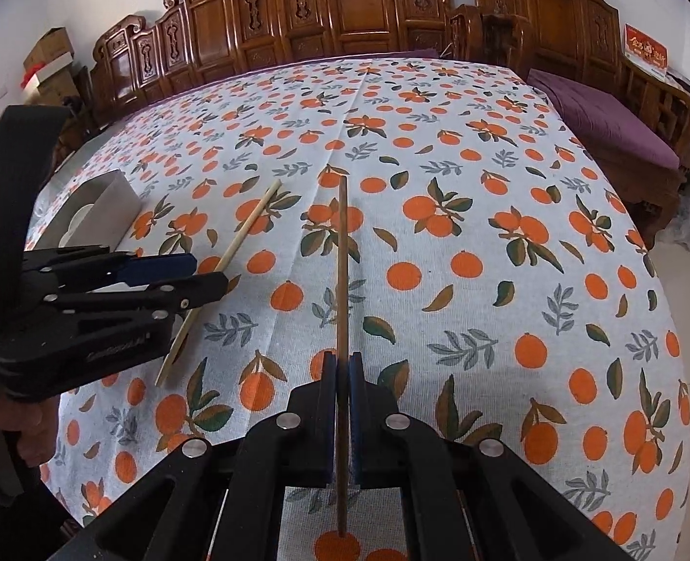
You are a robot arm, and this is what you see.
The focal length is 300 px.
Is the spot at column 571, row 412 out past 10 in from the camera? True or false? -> false
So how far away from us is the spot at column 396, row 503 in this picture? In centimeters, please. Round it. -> 11
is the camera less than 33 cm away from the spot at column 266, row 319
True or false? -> true
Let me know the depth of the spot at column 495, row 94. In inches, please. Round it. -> 14
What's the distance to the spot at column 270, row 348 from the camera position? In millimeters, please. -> 163
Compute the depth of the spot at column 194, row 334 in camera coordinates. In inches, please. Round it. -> 7
